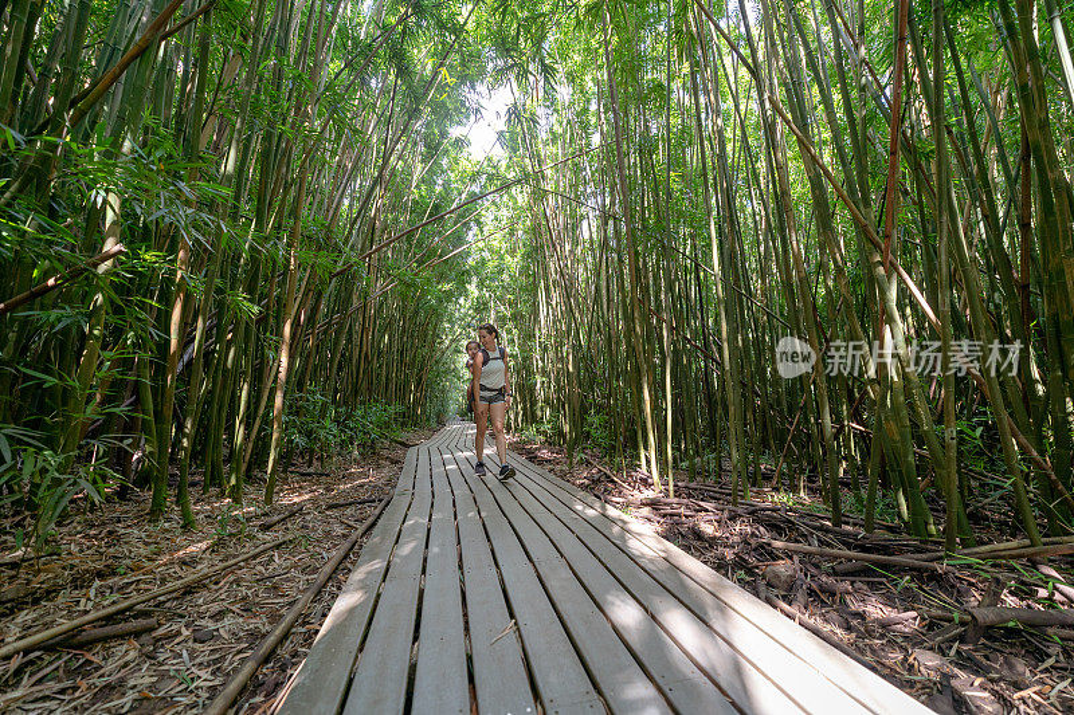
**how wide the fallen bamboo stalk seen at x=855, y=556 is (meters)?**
0.04 m.

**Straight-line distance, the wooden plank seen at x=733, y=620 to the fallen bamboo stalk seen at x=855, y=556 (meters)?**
0.91 m.

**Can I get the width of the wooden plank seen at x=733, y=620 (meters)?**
0.20 m.

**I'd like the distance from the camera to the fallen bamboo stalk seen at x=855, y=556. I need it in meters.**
2.72 m.

